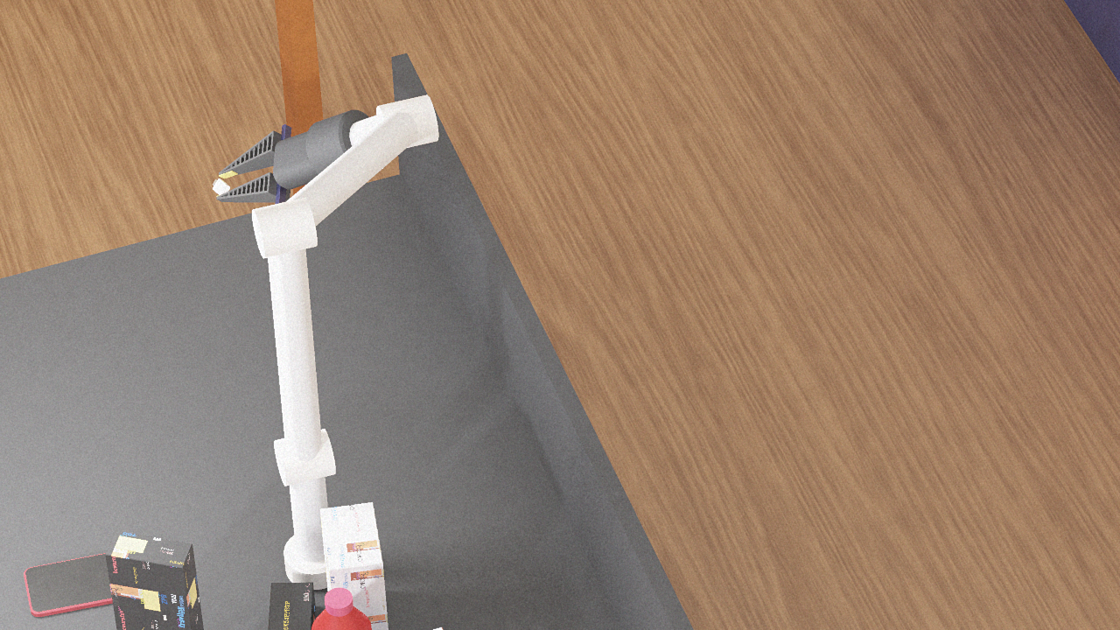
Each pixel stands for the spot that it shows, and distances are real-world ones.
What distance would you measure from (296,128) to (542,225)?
392 mm

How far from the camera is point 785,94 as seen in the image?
6.199 m

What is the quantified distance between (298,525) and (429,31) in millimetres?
1747

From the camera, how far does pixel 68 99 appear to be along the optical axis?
6.229 metres

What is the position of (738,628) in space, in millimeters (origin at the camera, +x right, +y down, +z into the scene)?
(233, 408, 5486)

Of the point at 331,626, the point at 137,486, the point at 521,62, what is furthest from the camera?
the point at 521,62

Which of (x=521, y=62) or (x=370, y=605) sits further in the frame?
(x=521, y=62)

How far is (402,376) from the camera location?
498.6 cm

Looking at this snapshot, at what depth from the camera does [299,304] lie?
443.6 cm

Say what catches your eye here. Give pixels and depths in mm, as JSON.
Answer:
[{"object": "box", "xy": [355, 558], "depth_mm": 4589}]

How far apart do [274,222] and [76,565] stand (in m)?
0.629

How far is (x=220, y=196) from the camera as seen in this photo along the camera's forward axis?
4816 mm

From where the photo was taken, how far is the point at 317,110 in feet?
19.182

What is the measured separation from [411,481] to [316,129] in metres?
0.447

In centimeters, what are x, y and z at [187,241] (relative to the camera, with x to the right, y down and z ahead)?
(-45.5, -8.9, 515.4)

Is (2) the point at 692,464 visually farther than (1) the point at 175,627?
Yes

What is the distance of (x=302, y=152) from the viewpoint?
4721 mm

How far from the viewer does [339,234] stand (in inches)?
203.04
